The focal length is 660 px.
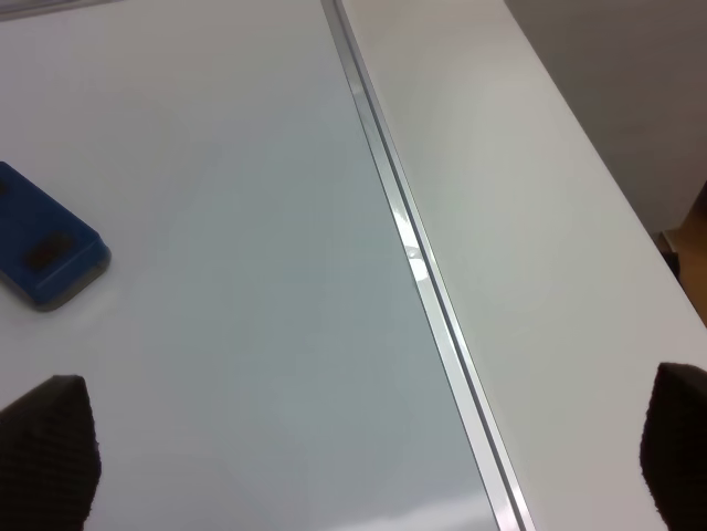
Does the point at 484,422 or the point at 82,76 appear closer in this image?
the point at 484,422

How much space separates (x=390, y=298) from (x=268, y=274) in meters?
0.08

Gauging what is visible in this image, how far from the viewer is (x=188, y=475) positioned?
33.9 centimetres

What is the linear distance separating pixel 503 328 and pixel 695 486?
0.938 ft

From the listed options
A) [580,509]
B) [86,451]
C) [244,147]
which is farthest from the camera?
[244,147]

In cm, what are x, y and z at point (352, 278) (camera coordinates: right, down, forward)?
(0.1, 0.5, 40.9)

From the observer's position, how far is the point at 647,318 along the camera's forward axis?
380 millimetres

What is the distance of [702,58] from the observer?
0.76 meters

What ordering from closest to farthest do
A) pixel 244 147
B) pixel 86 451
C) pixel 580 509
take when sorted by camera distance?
pixel 86 451 → pixel 580 509 → pixel 244 147

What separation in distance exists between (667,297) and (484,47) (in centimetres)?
26.4

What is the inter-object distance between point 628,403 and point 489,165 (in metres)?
0.19

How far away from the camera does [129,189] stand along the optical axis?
46.7 cm

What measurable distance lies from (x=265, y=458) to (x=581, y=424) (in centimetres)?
16.3

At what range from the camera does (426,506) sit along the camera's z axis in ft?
1.06

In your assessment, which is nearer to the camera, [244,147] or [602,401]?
[602,401]

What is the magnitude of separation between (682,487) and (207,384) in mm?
300

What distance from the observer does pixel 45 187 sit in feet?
1.54

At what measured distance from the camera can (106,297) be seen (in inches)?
16.19

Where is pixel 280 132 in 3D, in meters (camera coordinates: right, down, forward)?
(-0.053, -0.102, 0.495)

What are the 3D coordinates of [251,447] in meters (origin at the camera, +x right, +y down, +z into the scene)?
(-0.052, 0.092, 0.346)

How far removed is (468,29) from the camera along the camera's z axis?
563 millimetres

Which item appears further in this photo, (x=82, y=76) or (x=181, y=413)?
(x=82, y=76)

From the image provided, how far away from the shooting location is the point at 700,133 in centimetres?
86.7
